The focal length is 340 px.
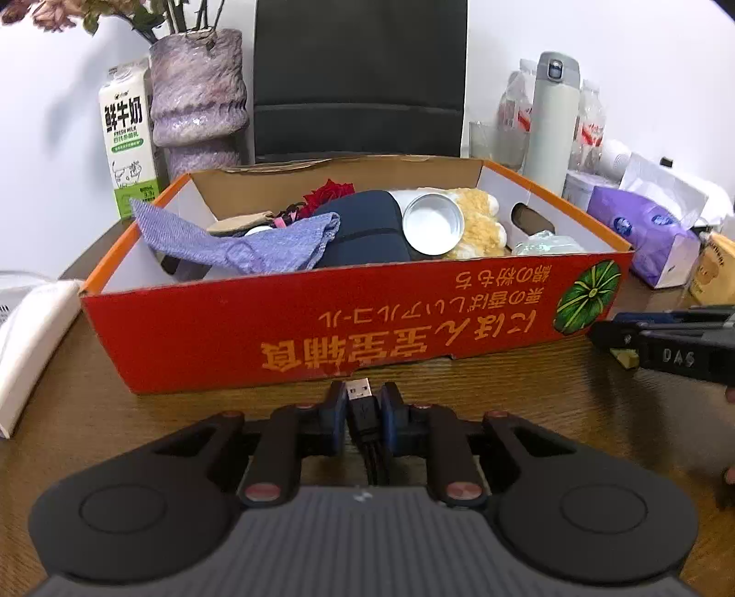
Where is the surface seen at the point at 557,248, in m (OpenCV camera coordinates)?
(0.129, -0.040, 0.203)

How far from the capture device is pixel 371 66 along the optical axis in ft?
1.064

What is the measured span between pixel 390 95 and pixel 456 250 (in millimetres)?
246

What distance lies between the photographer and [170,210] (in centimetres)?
23.6

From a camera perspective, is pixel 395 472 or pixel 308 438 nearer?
pixel 308 438

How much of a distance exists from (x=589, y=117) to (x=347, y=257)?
52.3 cm

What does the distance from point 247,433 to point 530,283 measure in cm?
14.8

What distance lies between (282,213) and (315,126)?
0.425 feet

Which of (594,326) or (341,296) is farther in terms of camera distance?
(594,326)

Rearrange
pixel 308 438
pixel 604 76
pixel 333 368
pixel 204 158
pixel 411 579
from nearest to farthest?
pixel 411 579, pixel 308 438, pixel 333 368, pixel 204 158, pixel 604 76

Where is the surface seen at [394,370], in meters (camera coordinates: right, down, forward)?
(0.016, 0.034, 0.184)

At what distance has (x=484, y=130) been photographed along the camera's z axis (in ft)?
1.416

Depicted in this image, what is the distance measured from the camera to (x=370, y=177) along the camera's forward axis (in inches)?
13.12

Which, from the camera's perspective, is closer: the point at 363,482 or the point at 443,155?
the point at 363,482

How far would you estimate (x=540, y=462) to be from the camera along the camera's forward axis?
64 mm

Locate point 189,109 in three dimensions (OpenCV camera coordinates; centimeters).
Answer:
(-20.4, -22.9, 31.2)

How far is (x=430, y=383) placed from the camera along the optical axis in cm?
17.8

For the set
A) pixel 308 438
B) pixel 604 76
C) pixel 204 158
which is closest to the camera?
pixel 308 438

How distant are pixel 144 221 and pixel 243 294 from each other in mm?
116

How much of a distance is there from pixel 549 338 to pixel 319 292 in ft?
0.501

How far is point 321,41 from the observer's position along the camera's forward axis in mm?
302

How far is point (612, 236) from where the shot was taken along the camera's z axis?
0.629 ft

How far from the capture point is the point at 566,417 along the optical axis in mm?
157
